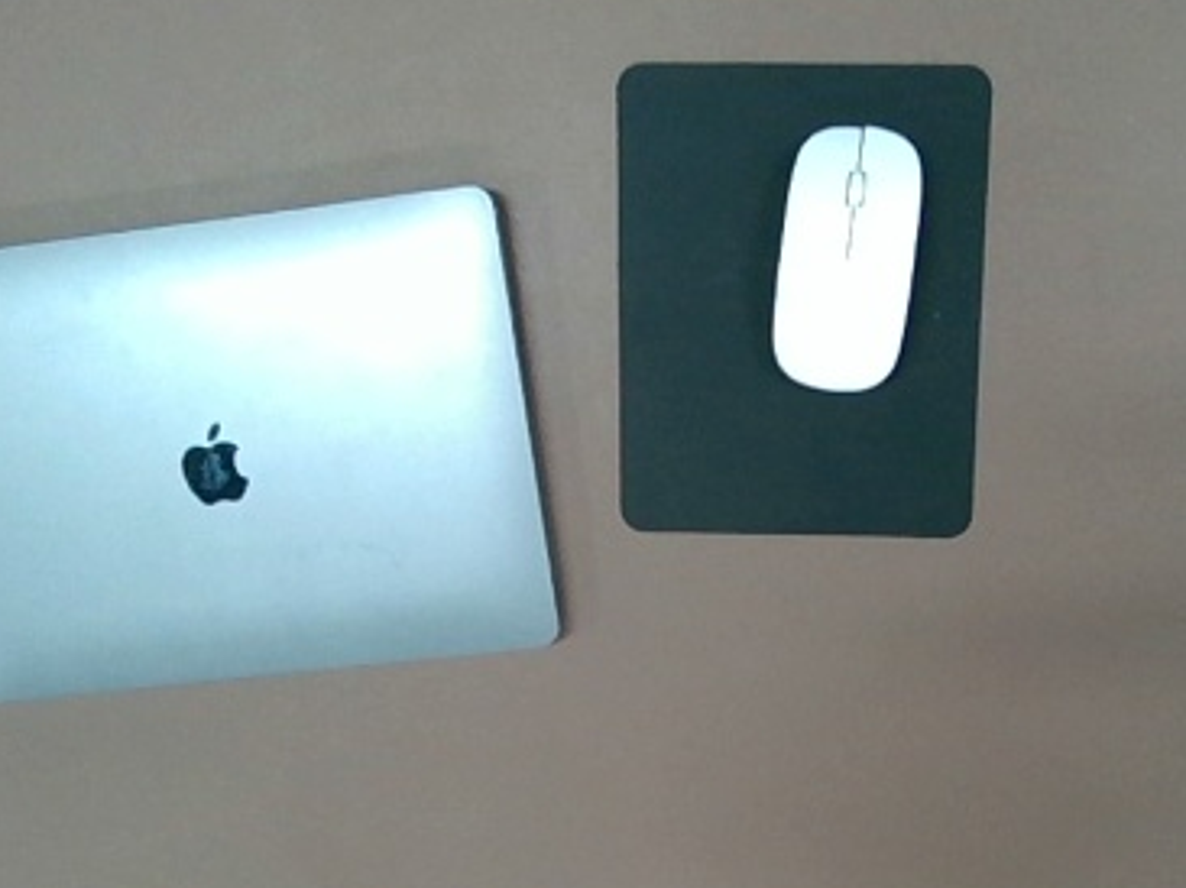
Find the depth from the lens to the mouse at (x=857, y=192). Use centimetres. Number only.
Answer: 54.0
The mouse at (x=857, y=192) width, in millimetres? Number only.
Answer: 56
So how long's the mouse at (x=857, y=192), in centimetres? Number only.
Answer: 11.3
